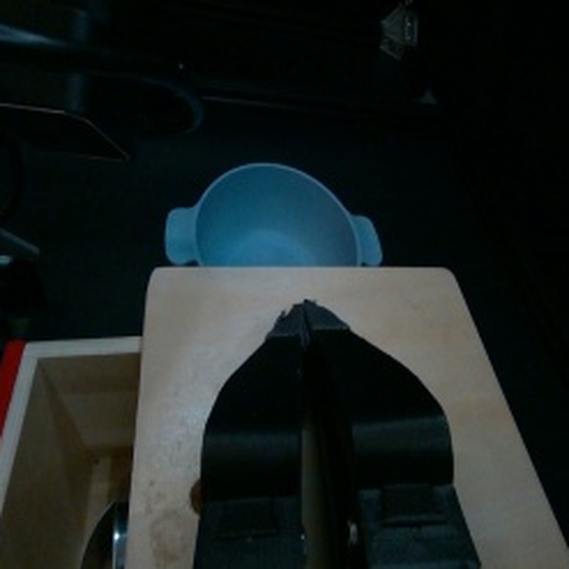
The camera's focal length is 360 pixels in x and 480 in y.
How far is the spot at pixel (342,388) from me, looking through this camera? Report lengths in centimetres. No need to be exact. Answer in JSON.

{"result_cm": 9}

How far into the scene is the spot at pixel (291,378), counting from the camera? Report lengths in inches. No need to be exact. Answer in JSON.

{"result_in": 4}

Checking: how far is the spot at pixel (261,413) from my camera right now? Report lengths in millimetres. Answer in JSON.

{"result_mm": 78}

